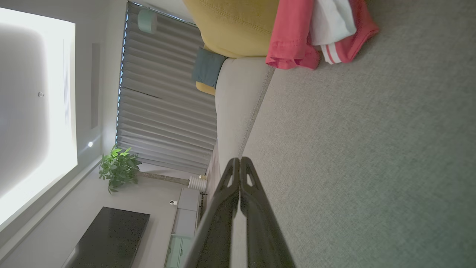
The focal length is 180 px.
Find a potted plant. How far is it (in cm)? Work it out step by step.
Position in the image: (119, 168)
Endpoints: (109, 154), (130, 183)
Span in the image = √((130 − 109)² + (183 − 154)²) = 36 px
Physical span ≈ 64.2 cm
Distance = focal length × physical span ÷ span in the image = 180 × 64.2 ÷ 36 = 321.0 cm
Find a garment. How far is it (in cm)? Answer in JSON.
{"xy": [297, 33], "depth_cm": 17.5}
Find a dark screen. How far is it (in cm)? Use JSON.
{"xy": [108, 238], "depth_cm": 238.9}
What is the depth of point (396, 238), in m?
0.114
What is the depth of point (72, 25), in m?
2.281
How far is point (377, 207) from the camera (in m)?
0.128
